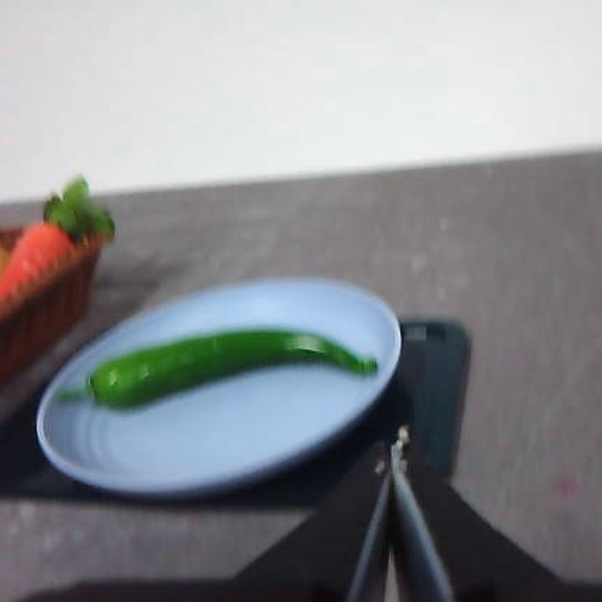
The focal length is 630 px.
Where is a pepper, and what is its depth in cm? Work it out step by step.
Pixel: (219, 361)
Edges: (88, 382), (345, 346)
Span in the image = sqrt((345 - 88)**2 + (382 - 346)**2) = 260 px
Real span ~ 14.6 cm
Depth = focal length * real span / span in the image = 630 * 14.6 / 260 = 35.4 cm
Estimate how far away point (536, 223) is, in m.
0.545
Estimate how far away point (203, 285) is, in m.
0.529
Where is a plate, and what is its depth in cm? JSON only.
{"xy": [213, 439], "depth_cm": 34.3}
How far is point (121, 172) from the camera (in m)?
0.781
